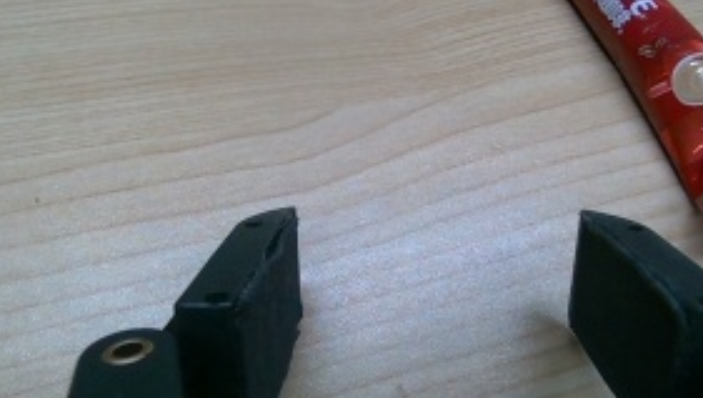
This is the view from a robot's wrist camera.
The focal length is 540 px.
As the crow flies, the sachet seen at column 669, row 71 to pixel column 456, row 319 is 8.3 centimetres.
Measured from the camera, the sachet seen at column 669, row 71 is 13.1 centimetres away.
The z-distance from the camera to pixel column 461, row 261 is 11.8 centimetres.
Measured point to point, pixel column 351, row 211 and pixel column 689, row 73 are 8.9 centimetres apart.
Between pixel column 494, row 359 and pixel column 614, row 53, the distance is 9.3 centimetres.
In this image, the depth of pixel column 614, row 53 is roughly 14.6 centimetres.
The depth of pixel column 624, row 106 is 14.2 centimetres.
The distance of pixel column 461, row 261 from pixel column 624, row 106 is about 6.7 centimetres.
